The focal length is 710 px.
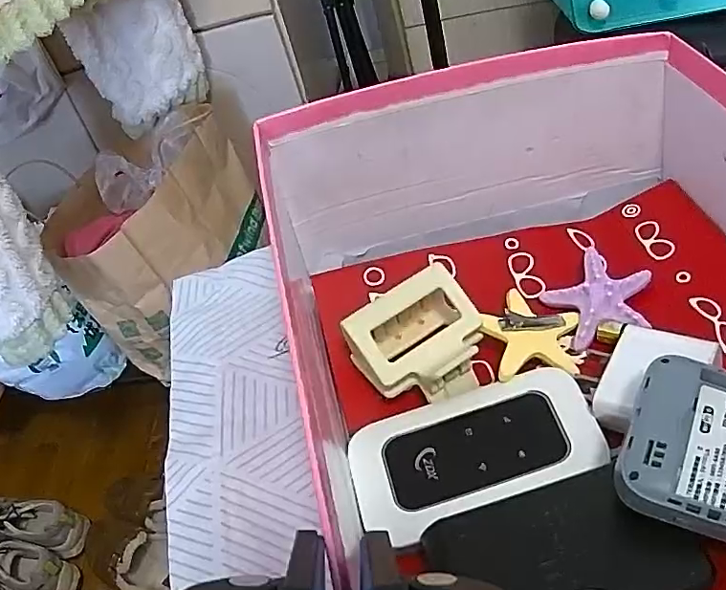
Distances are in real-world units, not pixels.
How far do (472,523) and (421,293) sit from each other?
10.4cm

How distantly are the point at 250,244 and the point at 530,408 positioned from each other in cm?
80.2

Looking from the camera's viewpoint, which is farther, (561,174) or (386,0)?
(386,0)

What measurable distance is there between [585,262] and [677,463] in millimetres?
139

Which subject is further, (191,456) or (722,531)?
(191,456)

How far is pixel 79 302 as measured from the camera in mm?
938

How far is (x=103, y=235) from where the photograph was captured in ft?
3.091

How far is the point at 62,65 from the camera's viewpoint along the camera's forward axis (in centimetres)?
111.3

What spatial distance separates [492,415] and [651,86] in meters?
0.187

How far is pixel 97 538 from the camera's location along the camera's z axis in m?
1.038

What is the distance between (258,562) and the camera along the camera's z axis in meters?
0.254

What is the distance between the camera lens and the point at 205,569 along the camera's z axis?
0.841 feet

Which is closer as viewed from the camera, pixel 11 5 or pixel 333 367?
pixel 333 367

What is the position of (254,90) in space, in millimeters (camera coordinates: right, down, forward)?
(-177, -346, 1157)

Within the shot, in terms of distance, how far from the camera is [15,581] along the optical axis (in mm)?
959

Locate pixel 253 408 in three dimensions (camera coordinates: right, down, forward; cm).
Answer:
(-4.9, 5.0, 31.3)

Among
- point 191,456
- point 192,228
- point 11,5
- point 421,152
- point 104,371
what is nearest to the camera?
point 191,456

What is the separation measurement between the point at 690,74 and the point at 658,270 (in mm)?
96

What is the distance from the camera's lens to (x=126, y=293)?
0.906m

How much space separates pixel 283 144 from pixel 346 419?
126 mm

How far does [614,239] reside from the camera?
34.2cm

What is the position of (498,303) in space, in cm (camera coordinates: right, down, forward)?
(6.4, 0.3, 33.1)

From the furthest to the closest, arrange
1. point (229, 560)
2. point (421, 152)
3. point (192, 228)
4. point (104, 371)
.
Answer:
point (104, 371), point (192, 228), point (421, 152), point (229, 560)
